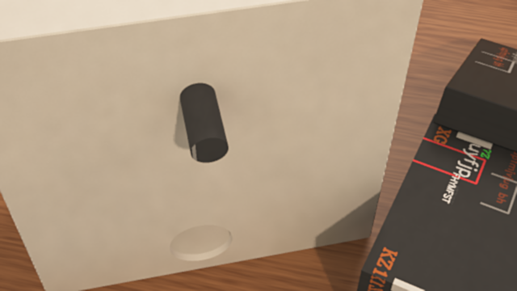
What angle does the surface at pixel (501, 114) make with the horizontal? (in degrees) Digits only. 62
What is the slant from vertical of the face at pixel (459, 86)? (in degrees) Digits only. 63
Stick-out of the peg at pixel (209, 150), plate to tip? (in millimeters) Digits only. 25
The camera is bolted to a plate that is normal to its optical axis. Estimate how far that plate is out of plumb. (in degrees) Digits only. 50
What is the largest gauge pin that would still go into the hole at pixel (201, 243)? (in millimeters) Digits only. 28
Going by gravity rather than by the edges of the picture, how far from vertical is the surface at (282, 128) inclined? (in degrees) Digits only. 0
